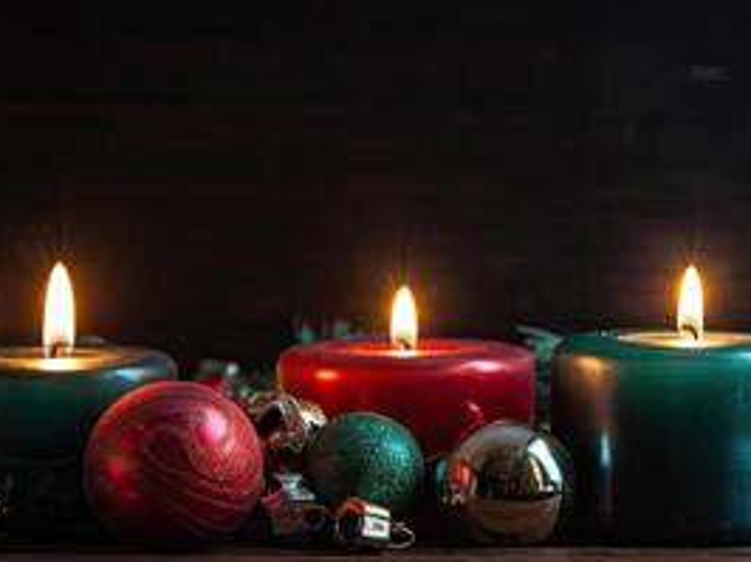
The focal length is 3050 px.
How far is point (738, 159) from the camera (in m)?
1.34
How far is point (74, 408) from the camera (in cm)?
81.9
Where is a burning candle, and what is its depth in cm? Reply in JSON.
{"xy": [684, 430], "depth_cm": 80.6}
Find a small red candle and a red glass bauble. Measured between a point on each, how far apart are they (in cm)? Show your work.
Small red candle: at (416, 379), depth ≈ 84.5 cm
Red glass bauble: at (173, 464), depth ≈ 78.6 cm
Gap across the image ≈ 6.5 cm
Depth gap = 84.5 - 78.6 = 5.9 cm
Straight-line distance = √(gap across the image² + depth gap²) = √(6.5² + 5.9²) = 8.8 cm
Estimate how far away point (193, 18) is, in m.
1.32
